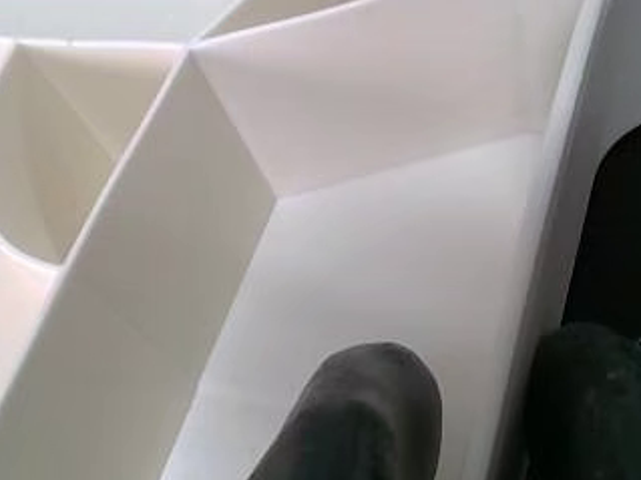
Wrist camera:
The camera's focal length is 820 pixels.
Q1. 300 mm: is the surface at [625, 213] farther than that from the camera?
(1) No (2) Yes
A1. 1

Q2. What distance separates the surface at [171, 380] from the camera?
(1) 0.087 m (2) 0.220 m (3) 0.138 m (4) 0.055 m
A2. 3

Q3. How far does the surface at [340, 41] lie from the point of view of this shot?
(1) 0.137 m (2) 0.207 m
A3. 1

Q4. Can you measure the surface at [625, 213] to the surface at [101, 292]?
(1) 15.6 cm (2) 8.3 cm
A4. 2

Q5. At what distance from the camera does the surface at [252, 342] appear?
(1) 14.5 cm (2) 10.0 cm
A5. 1

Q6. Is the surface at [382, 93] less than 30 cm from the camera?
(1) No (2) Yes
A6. 2

